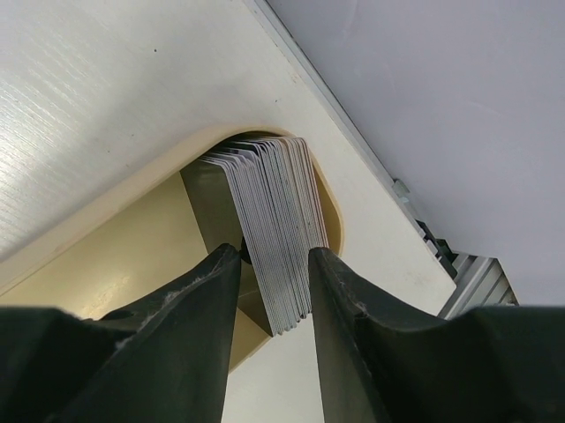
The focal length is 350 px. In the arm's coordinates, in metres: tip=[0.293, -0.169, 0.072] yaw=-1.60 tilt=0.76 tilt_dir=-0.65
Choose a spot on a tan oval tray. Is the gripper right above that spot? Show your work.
Tan oval tray: pixel (116, 264)
Spot straight below the gripper: (272, 250)
Error right in the picture ≈ -0.060 m
Error up in the picture ≈ -0.018 m
Picture right, in the arm's axes = (cos(yaw), sin(yaw)) = (cos(-1.60), sin(-1.60)) = (-0.029, -1.000)
Picture up, in the arm's axes = (-sin(yaw), cos(yaw)) = (1.000, -0.029)
Move = error right * picture right + error up * picture up = -0.060 * (-0.029, -1.000) + (-0.018) * (1.000, -0.029) = (-0.016, 0.061) m
New position = tip + move = (0.293, -0.169) + (-0.016, 0.061) = (0.277, -0.108) m
Distance to move = sqrt((-0.016)^2 + 0.061^2) = 0.063 m
Lined up (within 0.02 m)? 0.063 >= 0.02, so no
